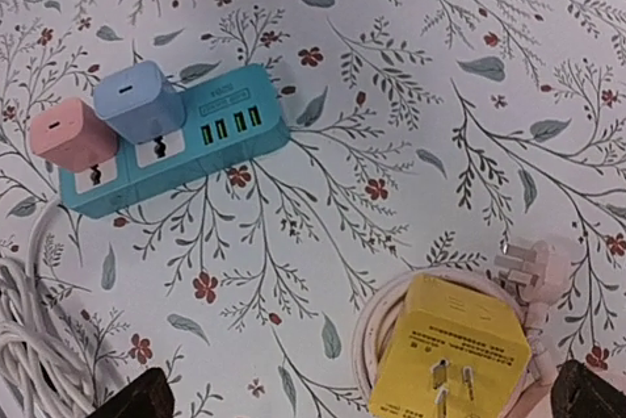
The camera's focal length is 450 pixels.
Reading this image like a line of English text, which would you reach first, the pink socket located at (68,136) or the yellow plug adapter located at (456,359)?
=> The pink socket
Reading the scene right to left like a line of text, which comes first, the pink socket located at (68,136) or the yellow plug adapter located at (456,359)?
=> The yellow plug adapter
